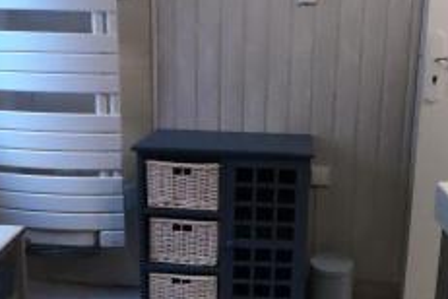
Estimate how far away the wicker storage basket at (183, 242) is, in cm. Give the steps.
Edge pixels: (148, 240), (218, 244)
Physical size: about 27.1 cm
Size in the image = sqrt((218 - 148)^2 + (244 - 240)^2) = 70 px
Focal length: about 510 px
Distance = focal length * physical size / size in the image = 510 * 27.1 / 70 = 197.4 cm
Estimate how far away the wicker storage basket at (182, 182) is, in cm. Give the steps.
Edge pixels: (145, 184), (219, 187)
Physical size: about 27.9 cm
Size in the image = sqrt((219 - 145)^2 + (187 - 184)^2) = 74 px
Distance = focal length * physical size / size in the image = 510 * 27.9 / 74 = 192.3 cm
